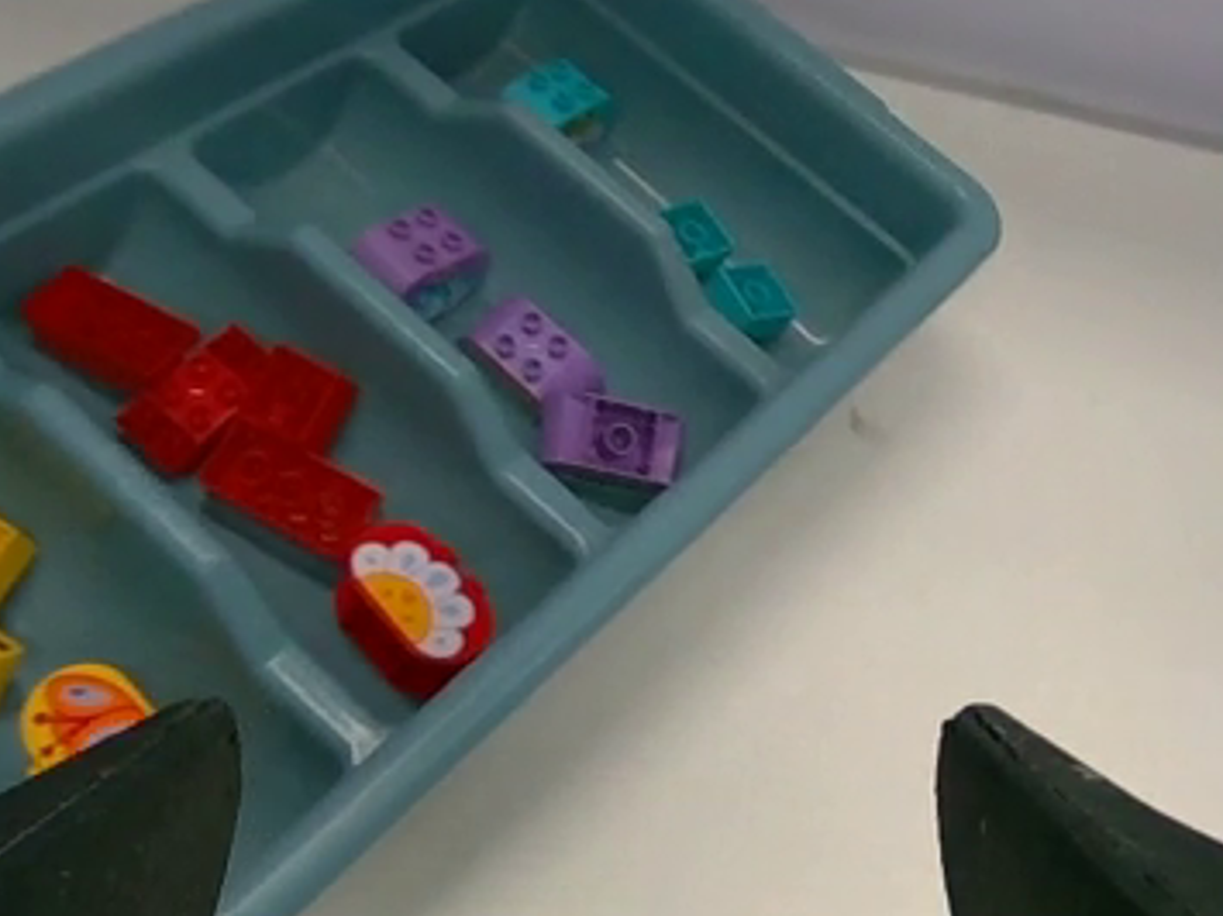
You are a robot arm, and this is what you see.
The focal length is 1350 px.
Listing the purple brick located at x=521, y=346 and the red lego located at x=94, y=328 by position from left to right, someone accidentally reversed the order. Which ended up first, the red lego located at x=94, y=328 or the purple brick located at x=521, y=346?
The purple brick.
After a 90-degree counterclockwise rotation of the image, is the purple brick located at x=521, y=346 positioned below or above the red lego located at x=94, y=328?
Above.
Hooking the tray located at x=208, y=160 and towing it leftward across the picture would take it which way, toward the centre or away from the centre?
Away from the centre.
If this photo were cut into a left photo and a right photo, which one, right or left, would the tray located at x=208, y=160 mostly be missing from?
Right.
